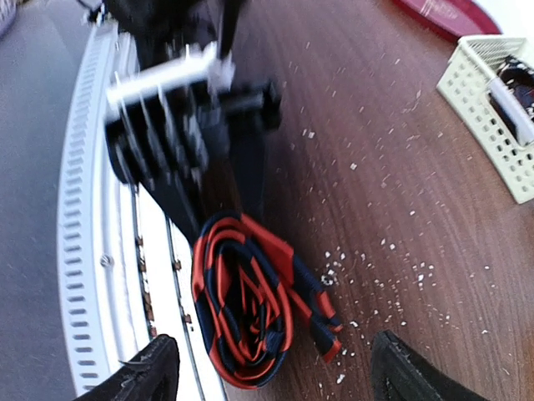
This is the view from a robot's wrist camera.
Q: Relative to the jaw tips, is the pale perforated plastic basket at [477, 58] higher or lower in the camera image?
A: In the camera image, the pale perforated plastic basket at [477, 58] appears higher than the jaw tips.
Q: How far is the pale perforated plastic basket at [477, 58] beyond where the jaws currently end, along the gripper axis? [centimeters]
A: 21.0 cm.
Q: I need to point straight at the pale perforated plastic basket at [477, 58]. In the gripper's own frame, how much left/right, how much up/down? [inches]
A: It's 9.0 in to the right and 5.5 in up in the gripper's frame.
